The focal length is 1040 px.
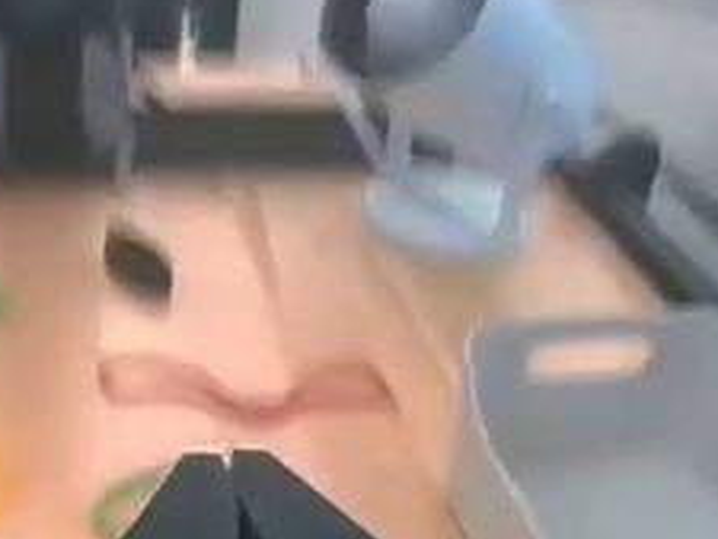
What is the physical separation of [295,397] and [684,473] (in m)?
0.19

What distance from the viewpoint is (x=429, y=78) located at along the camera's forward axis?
23.95 inches

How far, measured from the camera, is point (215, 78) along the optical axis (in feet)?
2.82

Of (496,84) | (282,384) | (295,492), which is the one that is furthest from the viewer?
(496,84)

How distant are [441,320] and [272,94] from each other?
0.29m

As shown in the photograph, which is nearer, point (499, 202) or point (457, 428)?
point (457, 428)

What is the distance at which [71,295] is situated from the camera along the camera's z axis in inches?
22.95

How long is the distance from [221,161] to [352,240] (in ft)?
0.44

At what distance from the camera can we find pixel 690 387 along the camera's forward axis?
0.52m

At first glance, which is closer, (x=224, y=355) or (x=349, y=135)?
(x=224, y=355)

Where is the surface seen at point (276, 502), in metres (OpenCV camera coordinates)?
(-0.007, 0.020, 0.091)

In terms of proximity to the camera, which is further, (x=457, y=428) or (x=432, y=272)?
(x=432, y=272)

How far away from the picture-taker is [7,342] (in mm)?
533

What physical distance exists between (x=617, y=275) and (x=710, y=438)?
0.20 m

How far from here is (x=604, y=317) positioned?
19.52 inches

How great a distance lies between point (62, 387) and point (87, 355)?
3.2 centimetres

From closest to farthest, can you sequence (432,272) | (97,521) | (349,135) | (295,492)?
(295,492) < (97,521) < (432,272) < (349,135)

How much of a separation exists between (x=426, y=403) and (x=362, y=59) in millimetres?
211

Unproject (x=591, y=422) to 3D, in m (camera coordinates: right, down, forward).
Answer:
(0.105, 0.073, 0.521)

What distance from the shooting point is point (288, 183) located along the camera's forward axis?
750mm

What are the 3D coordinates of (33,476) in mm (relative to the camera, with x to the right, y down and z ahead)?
(-147, 95, 452)

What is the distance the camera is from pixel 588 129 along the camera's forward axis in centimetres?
68.2

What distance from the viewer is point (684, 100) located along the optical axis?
338.6cm
